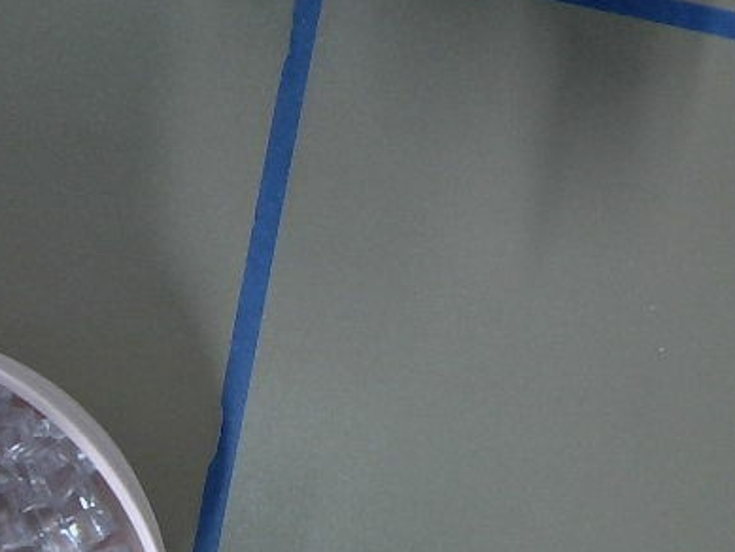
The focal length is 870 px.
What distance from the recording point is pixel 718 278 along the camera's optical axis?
0.357 m

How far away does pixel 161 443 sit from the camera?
0.344 m

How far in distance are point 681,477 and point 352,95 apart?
206mm

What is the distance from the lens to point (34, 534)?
31.7cm

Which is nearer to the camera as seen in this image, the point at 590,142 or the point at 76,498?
the point at 76,498

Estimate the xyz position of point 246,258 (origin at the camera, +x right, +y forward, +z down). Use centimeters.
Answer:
(-4.7, 34.0, -0.7)

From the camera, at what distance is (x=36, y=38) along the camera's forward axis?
12.85 inches

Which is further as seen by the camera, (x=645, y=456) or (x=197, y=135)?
(x=645, y=456)

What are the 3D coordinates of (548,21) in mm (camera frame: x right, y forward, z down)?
(69, 341, -97)

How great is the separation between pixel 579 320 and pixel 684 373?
50 mm

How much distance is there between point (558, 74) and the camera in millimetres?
343

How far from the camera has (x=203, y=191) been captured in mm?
337

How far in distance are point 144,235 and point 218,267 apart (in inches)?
1.21

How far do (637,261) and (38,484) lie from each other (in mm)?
247

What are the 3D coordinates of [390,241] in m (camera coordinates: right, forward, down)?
(0.009, 0.344, -0.014)

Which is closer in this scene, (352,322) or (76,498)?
(76,498)

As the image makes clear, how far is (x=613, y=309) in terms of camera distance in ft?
1.163

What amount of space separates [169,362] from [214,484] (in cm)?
5.3

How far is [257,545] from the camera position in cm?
35.2

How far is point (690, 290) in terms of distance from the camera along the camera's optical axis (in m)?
0.356
